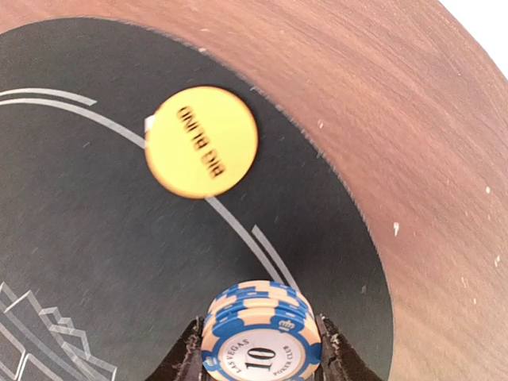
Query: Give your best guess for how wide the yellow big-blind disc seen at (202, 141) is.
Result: 5.2 centimetres or so.
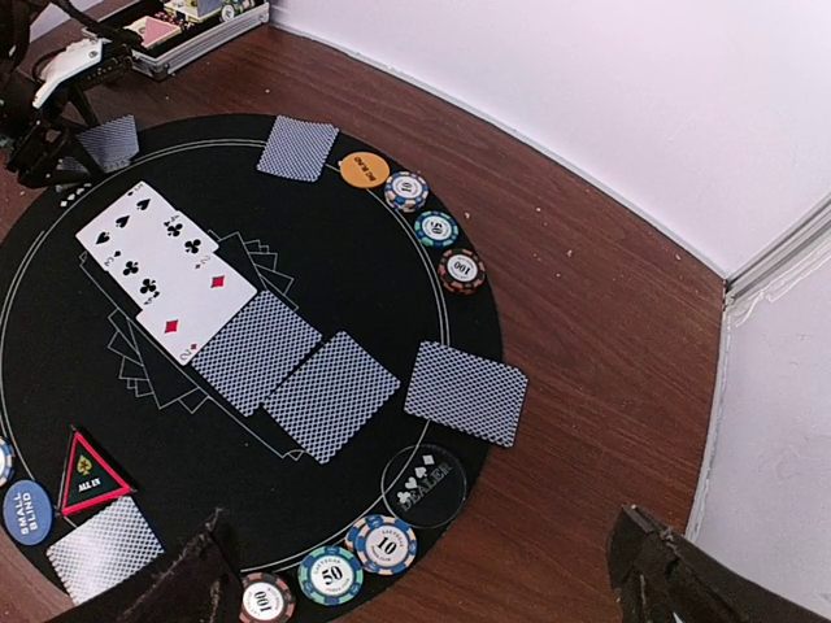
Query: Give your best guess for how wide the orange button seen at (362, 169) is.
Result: 4.8 centimetres or so.
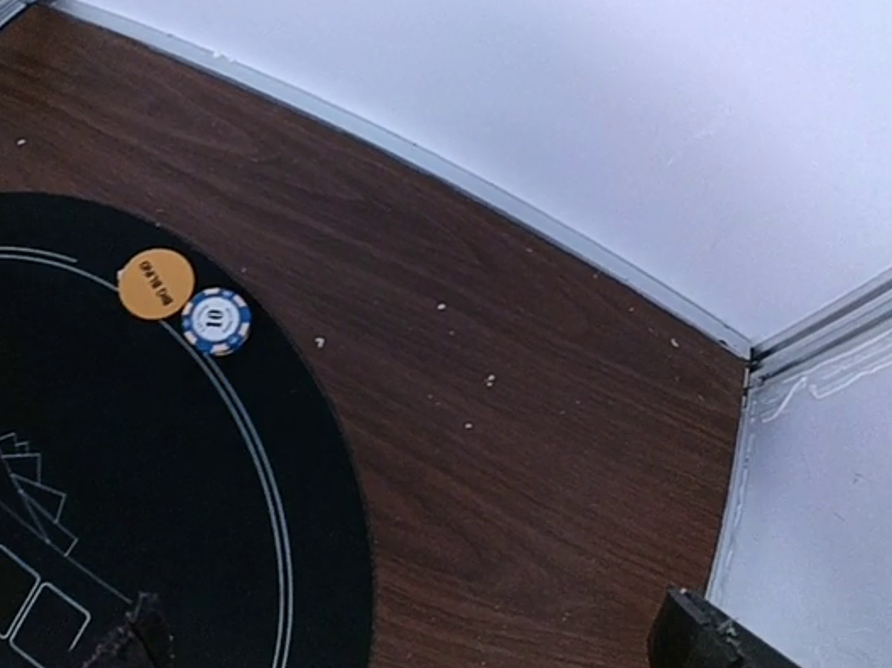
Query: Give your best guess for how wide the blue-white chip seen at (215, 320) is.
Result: 4.1 centimetres or so.
